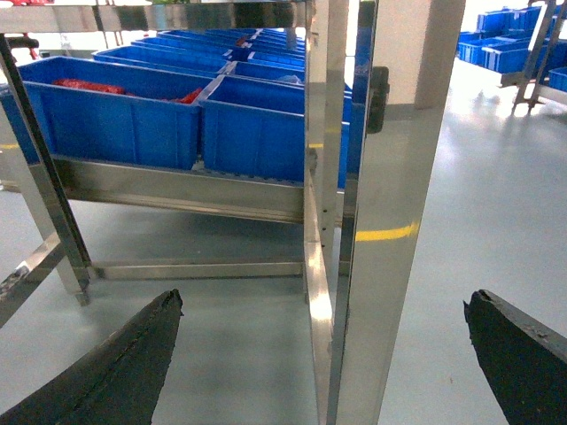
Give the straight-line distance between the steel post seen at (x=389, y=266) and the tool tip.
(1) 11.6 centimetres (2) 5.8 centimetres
(1) 11.6 centimetres
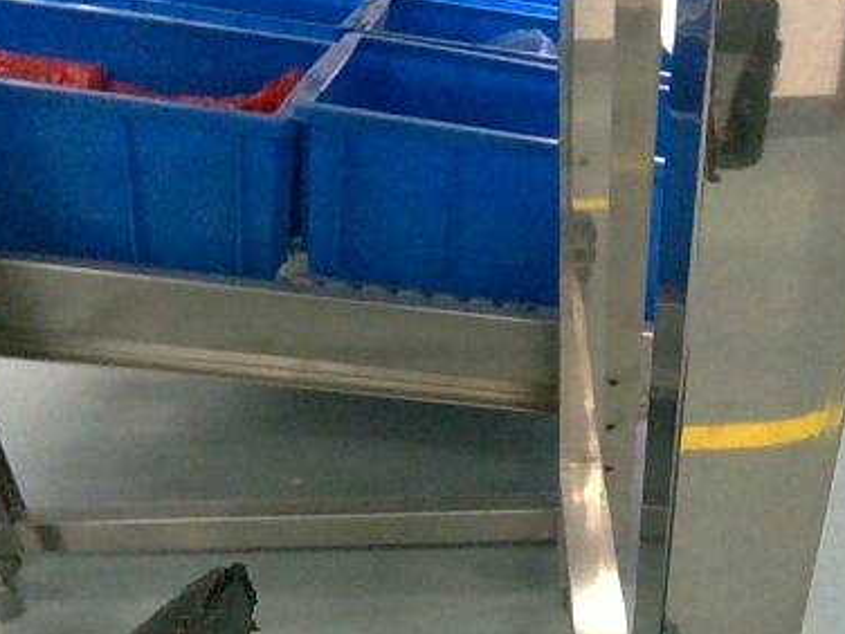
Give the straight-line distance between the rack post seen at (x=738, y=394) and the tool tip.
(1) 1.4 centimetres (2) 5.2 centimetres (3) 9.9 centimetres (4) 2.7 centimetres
(3) 9.9 centimetres
